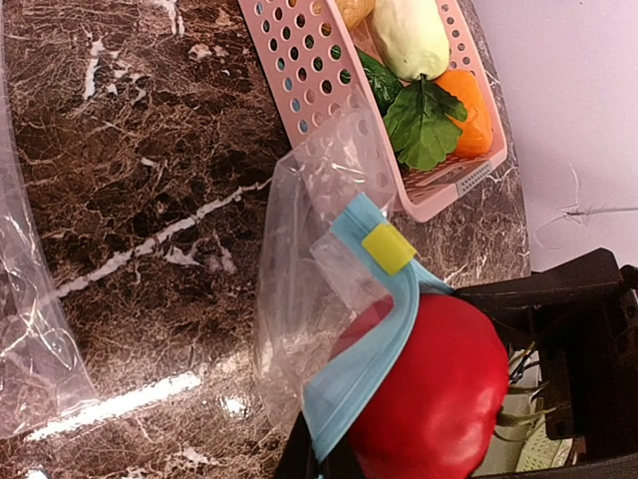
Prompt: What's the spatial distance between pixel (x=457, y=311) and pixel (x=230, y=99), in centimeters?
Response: 18.1 centimeters

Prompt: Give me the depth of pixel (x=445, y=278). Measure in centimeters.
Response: 35.4 centimeters

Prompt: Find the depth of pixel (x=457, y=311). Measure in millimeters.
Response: 94 millimeters

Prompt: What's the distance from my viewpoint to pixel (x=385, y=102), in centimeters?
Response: 24.2 centimeters

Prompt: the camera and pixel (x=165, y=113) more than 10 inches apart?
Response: nope

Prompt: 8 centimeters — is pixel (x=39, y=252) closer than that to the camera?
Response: nope

